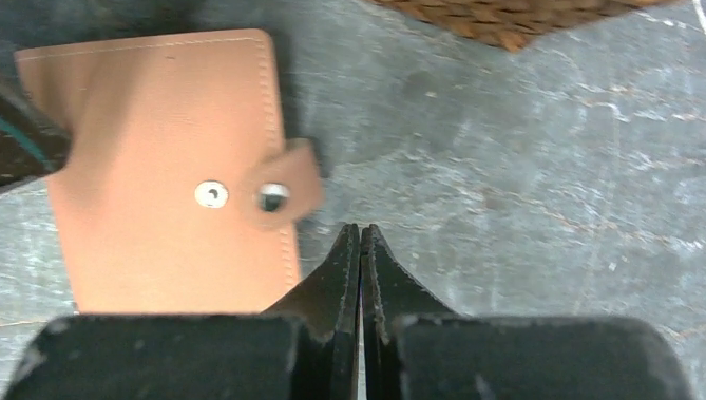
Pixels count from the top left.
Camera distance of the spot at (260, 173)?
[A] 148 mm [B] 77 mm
A
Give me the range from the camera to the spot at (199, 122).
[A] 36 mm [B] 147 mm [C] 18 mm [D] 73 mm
B
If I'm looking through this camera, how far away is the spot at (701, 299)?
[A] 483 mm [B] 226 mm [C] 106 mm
B
